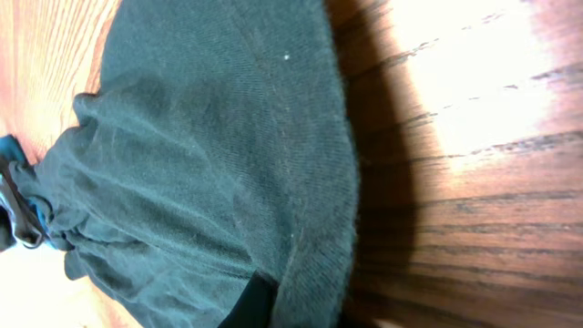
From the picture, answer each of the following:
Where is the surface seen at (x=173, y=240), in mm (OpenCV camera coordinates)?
(-52, 36, 134)

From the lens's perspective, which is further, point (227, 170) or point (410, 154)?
point (227, 170)

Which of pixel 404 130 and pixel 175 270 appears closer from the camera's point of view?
pixel 404 130

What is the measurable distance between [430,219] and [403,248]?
0.011 metres

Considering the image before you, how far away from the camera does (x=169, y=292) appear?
19.2 centimetres

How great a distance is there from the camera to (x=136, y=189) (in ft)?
0.485

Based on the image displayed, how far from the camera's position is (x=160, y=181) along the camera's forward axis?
4.91 inches

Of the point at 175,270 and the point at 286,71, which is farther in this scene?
the point at 175,270

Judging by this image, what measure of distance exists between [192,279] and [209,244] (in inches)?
1.85

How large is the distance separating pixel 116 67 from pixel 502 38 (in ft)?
0.475

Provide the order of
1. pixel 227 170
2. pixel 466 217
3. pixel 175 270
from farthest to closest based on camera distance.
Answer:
pixel 175 270, pixel 227 170, pixel 466 217

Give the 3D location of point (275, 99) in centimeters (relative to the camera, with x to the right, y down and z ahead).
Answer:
(-0.3, -1.6, 7.4)

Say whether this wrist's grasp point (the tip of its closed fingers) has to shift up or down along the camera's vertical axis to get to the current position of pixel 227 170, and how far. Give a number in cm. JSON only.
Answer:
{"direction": "up", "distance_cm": 3.2}

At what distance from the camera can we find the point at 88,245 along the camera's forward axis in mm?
321

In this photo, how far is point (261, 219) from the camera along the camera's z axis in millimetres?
84

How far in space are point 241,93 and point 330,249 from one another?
48 millimetres

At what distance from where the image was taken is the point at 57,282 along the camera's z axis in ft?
2.919

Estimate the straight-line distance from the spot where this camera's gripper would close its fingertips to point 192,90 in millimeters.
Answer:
67

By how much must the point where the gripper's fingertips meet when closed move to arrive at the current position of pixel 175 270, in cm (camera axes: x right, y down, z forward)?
(-6.4, 2.6, 7.1)

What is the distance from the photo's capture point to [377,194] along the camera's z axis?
0.070m

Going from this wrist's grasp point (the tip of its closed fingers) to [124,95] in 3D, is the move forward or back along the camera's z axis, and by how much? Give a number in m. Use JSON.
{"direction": "forward", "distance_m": 0.032}

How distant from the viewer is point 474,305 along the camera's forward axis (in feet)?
0.205

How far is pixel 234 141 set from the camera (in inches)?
3.39

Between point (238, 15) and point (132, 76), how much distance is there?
2.86 inches

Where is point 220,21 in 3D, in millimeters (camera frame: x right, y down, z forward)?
(-19, -39, 81)

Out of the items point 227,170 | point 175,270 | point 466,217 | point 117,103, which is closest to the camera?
point 466,217
